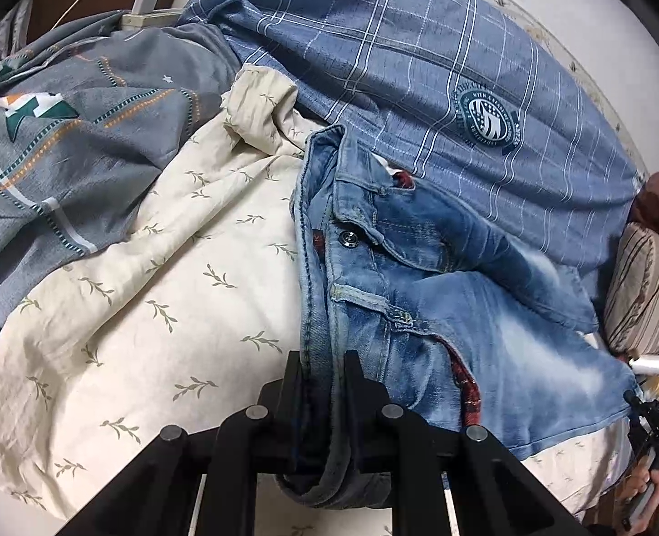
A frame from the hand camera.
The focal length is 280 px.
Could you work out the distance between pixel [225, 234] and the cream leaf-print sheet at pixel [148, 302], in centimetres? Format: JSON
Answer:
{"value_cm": 8.4}
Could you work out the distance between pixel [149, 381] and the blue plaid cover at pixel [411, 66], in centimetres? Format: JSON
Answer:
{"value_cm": 52.1}
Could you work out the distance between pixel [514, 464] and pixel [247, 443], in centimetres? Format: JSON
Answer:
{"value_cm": 7.2}
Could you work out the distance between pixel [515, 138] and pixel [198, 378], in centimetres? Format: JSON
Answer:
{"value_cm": 57.2}
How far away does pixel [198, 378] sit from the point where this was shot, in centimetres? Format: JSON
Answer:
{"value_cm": 13.6}
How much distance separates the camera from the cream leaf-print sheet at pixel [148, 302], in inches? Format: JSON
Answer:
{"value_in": 5.8}
